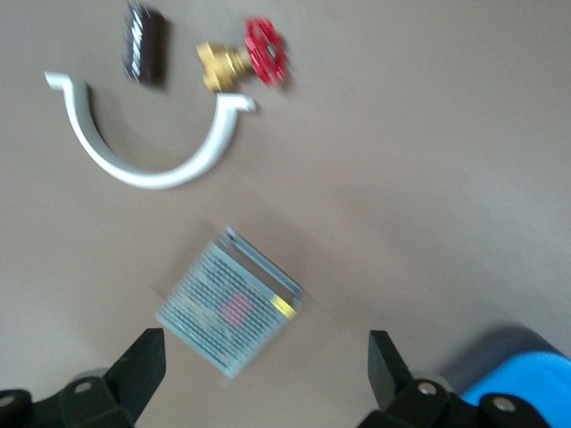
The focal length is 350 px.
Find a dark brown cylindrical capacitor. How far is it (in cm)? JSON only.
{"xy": [144, 61], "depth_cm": 30.6}
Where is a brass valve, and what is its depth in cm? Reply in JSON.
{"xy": [227, 66], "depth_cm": 29.2}
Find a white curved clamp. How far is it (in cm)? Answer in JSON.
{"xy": [76, 93], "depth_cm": 32.9}
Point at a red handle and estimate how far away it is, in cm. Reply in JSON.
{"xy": [262, 40], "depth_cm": 27.1}
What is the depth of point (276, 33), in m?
0.302
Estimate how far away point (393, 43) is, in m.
0.289
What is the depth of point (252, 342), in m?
0.340
